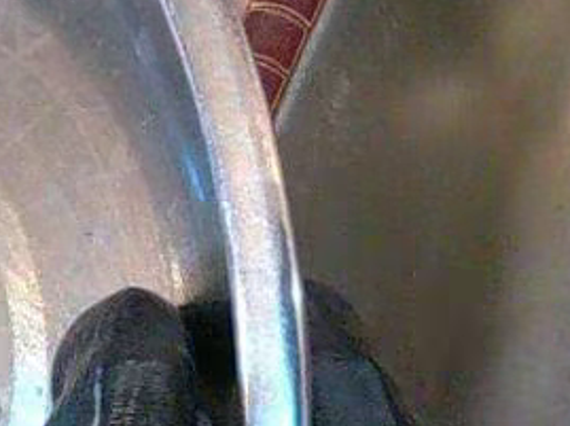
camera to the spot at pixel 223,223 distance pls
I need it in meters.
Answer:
roughly 0.071 meters
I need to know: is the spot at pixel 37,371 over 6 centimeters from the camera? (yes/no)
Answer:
yes
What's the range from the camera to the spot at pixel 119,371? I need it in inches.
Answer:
roughly 2.7 inches
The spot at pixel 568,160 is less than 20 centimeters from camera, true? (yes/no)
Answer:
no
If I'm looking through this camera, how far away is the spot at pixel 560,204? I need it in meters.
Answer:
roughly 0.320 meters
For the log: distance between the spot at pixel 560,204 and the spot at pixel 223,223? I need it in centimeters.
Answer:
roughly 26.8 centimeters
